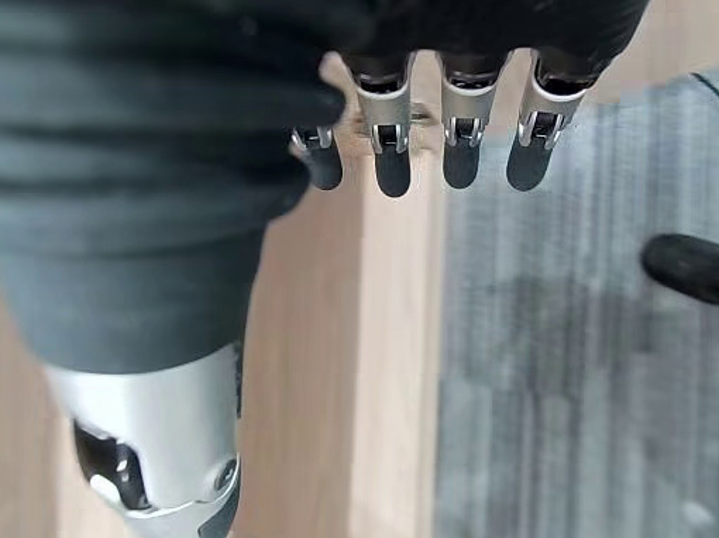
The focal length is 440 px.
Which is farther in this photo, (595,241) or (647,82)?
(595,241)

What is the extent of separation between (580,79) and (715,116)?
572 mm

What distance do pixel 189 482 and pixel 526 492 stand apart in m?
0.64

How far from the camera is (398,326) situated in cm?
63.4

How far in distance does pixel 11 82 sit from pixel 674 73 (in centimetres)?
61.2

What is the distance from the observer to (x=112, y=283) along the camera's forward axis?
0.183ft

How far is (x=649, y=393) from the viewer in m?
0.54

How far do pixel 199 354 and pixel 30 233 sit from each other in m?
0.03

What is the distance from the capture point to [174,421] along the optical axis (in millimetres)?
69

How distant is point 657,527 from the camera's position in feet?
1.70

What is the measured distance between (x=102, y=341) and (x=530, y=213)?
2.089ft

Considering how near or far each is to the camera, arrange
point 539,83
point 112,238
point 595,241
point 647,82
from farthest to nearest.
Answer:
point 595,241
point 647,82
point 539,83
point 112,238

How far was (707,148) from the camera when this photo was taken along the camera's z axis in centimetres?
52.8

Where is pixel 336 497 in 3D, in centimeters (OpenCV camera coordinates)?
(-3.4, 34.1, 65.5)

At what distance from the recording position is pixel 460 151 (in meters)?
0.17

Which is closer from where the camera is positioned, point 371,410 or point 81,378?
point 81,378

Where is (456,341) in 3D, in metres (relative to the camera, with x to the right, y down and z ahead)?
(0.147, 0.110, 0.664)

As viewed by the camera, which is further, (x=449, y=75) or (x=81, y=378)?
(x=449, y=75)

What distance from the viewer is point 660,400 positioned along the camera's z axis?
52.9cm

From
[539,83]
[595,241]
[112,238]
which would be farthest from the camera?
[595,241]

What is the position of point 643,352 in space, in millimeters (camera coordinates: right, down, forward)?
(355, 105, 543)

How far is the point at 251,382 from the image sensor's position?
74.1 centimetres

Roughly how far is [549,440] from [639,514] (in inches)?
5.04
